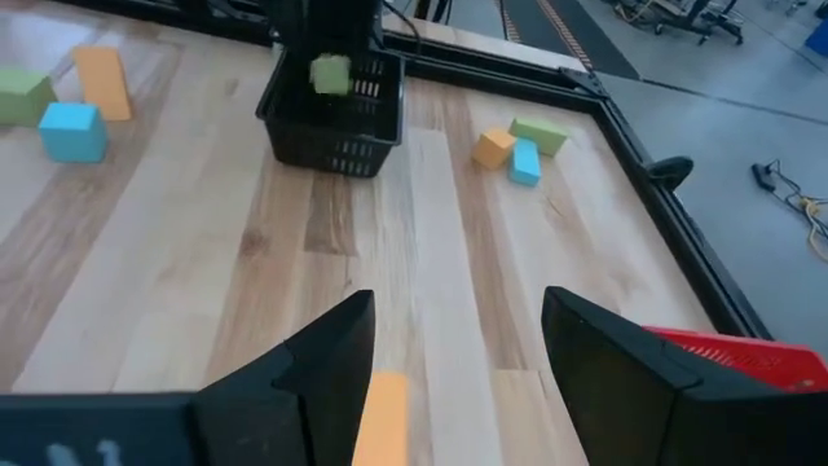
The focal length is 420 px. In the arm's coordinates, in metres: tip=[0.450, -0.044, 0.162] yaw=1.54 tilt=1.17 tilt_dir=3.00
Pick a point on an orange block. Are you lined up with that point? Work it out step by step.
Orange block: pixel (379, 414)
Spot straight below the gripper: below the picture
Gap right in the picture ≈ 0.002 m
Gap up in the picture ≈ 0.027 m
Picture right, in the arm's axes = (cos(yaw), sin(yaw)) = (cos(1.54), sin(1.54)) = (0.031, 1.000)
Picture up, in the arm's axes = (-sin(yaw), cos(yaw)) = (-1.000, 0.031)
Move = gap right × picture right + gap up × picture up = 0.002 × (0.031, 1.000) + 0.027 × (-1.000, 0.031) = (-0.027, 0.003) m
Target = tip + move = (0.450, -0.044) + (-0.027, 0.003) = (0.423, -0.041) m
Distance to move = √((-0.027)² + 0.003²) = 0.027 m
Lined up (within 0.02 m)? 0.027 ≥ 0.02, so no
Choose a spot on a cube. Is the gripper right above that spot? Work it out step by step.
Cube: pixel (329, 74)
Spot straight below the gripper: below the picture
Gap right in the picture ≈ -0.075 m
Gap up in the picture ≈ 0.323 m
Picture right, in the arm's axes = (cos(yaw), sin(yaw)) = (cos(1.54), sin(1.54)) = (0.031, 1.000)
Picture up, in the arm's axes = (-sin(yaw), cos(yaw)) = (-1.000, 0.031)
Move = gap right × picture right + gap up × picture up = -0.075 × (0.031, 1.000) + 0.323 × (-1.000, 0.031) = (-0.325, -0.065) m
Target = tip + move = (0.450, -0.044) + (-0.325, -0.065) = (0.125, -0.109) m
Distance to move = √((-0.325)² + (-0.065)²) = 0.331 m
Lined up (within 0.02 m)? 0.331 ≥ 0.02, so no
